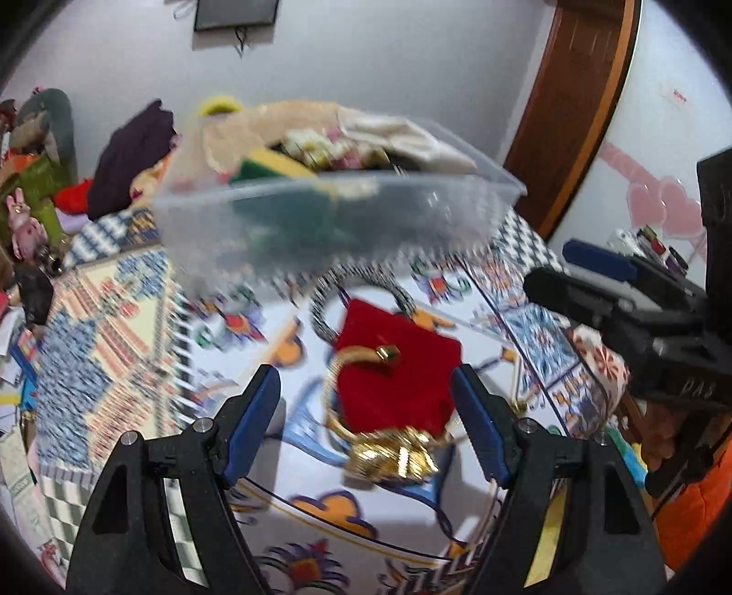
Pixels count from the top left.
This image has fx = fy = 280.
What's the z-distance of the spot at [307, 400] from the camera? Round it. Use a full sentence.

In this image, the depth of the spot at [307, 400] is roughly 5 in.

How far off is the spot at [177, 301] from whoever took this picture? Round it. Use a full sentence.

As far as I can tell, the spot at [177, 301] is 6 in from the camera.

How far away from the viewer does the spot at [381, 484] sit? Round it. Use a full sentence.

The camera is separated from the spot at [381, 484] by 4 in.

How much distance lies between the spot at [549, 128] and the spot at [381, 484], point to point? Round it. Use a full sentence.

Between the spot at [549, 128] and the spot at [381, 484], the distance is 92 in.

Depth estimate for the spot at [469, 465], please. Round it. Use a full sentence.

Measured from the camera, the spot at [469, 465] is 5 in away.

Work out how far the spot at [469, 465] is from the spot at [307, 400]. Round it. Use a full sentence.

Taking depth into account, the spot at [469, 465] and the spot at [307, 400] are 4 in apart.

At what distance from the camera does the spot at [511, 127] appear? Round it. Use a full sentence.

From where the picture was taken, the spot at [511, 127] is about 71 in away.

